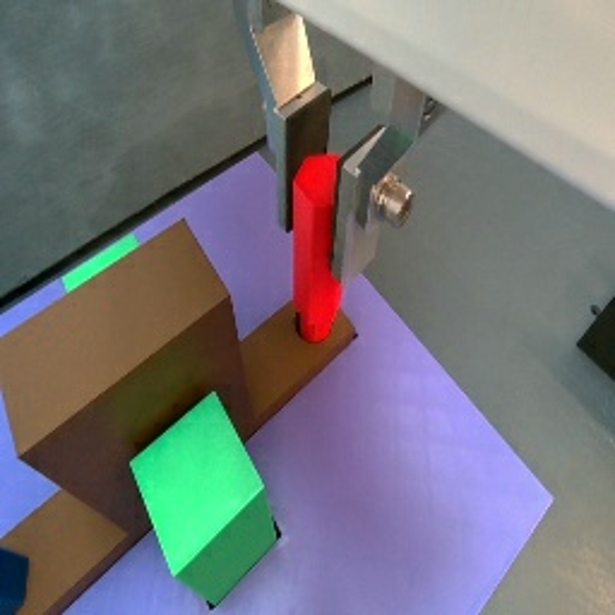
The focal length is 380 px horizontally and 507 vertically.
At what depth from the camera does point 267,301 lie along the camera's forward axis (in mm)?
208

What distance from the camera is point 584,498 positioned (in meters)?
0.209

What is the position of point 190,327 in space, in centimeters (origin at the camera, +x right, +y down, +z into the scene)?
(-3.1, 0.4, 10.7)

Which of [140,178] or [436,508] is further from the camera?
[140,178]

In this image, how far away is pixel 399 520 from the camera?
0.156 meters

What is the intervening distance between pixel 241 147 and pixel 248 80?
0.047 m

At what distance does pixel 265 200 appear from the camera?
0.804 feet

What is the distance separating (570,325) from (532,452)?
0.279 feet

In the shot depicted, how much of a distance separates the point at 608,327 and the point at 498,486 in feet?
0.444

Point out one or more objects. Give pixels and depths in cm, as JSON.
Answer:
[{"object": "tall brown block", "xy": [121, 361], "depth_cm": 10.1}, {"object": "red peg", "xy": [315, 241], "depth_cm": 14.1}]

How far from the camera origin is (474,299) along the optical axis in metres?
0.273

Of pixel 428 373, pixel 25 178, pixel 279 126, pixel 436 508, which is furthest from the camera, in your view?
pixel 25 178

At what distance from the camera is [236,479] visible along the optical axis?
0.367 feet

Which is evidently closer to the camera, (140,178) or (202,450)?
(202,450)

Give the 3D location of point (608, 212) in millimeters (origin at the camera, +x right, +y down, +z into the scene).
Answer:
(256, -61, 309)

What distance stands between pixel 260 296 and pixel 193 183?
0.548 ft

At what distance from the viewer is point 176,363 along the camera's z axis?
4.38 inches

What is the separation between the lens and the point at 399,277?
0.284 meters
